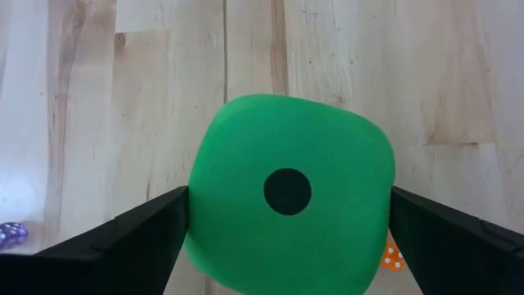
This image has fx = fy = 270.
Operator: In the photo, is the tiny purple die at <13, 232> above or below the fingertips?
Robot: below
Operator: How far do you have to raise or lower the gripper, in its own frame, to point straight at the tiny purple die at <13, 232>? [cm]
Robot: 5.6 centimetres down
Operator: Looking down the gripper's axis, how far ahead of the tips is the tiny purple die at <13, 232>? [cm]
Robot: ~4.8 centimetres
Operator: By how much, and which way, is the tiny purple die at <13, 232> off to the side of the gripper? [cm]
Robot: 17.7 centimetres to the left
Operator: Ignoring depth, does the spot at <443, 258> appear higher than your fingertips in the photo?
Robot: no
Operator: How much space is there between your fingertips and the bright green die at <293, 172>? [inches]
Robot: ~0.7 inches
